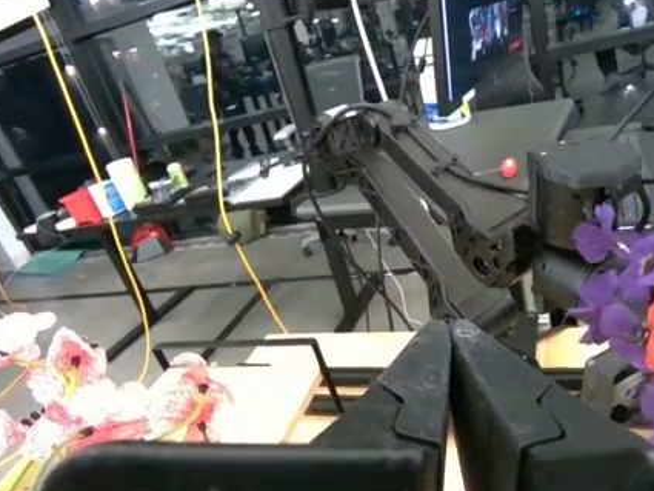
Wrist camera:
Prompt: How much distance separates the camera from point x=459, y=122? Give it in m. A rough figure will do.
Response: 1.26 m.

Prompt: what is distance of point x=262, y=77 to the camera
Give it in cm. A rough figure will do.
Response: 356 cm.

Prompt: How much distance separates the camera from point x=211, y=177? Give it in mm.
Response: 2351 mm.

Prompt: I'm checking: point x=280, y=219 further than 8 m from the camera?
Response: No.

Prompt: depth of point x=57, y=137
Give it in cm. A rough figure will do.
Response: 400 cm.

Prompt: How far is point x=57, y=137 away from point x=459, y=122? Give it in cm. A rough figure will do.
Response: 363 cm.

